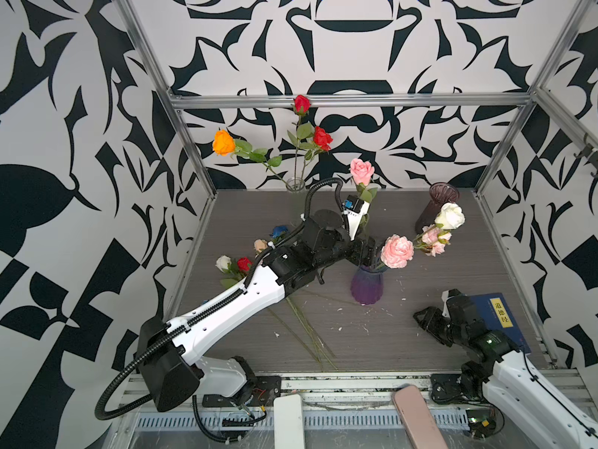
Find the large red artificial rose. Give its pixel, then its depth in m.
(322, 139), 0.931 m
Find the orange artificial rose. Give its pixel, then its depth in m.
(224, 142), 0.773 m
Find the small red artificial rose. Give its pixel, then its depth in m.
(302, 105), 0.895 m
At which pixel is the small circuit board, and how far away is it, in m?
(482, 422), 0.720 m
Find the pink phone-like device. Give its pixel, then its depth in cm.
(423, 431), 67.7 cm
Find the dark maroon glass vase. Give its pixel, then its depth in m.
(441, 194), 0.987 m
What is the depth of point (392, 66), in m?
0.896
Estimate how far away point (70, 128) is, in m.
0.609
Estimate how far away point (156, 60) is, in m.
0.866
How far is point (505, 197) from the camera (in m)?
1.124
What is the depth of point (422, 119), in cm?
104.7
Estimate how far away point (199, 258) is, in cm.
103.8
